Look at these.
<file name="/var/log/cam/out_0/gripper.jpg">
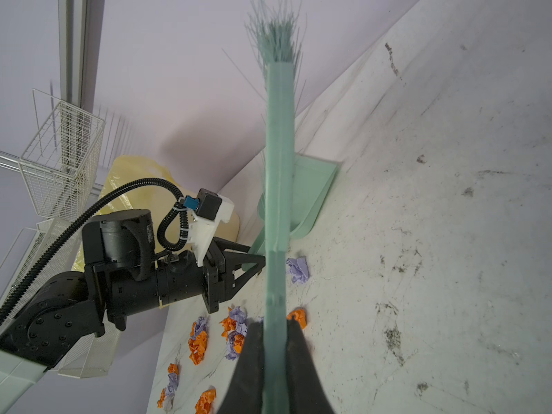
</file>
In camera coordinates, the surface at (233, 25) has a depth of 37.3 cm.
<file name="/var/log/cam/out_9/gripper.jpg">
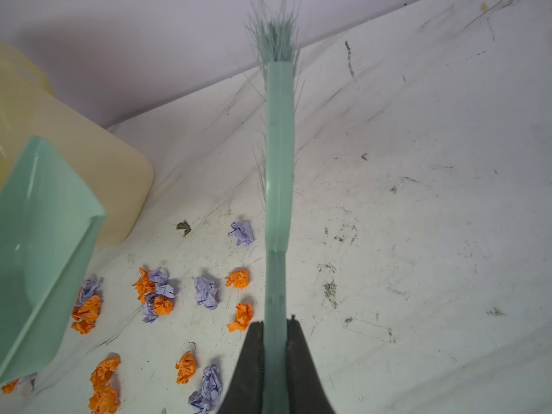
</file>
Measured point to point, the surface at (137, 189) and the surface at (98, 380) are 28.2 cm apart.
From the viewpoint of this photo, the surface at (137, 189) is 42.0 cm away.
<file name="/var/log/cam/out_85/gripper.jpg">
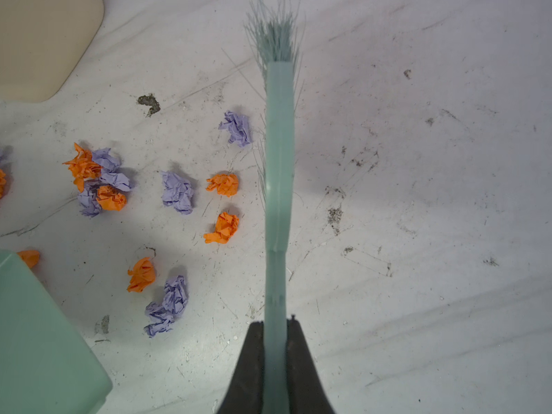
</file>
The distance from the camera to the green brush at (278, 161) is 7.9 cm.
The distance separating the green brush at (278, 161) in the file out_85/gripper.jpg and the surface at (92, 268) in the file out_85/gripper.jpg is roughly 29.7 cm.
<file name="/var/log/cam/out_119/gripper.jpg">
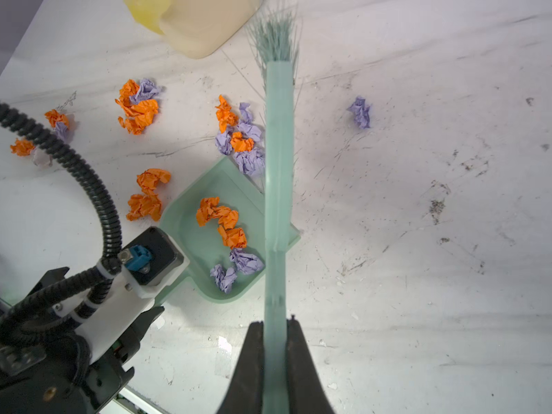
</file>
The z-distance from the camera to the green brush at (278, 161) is 8.0 cm.
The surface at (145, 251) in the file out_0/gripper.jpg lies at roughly 27.3 cm from the camera.
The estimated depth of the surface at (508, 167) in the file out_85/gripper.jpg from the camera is 24.2 cm.
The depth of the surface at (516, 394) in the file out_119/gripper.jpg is 24.0 cm.
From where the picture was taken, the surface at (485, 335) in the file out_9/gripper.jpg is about 22.9 cm away.
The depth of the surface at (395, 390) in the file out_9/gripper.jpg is 24.2 cm.
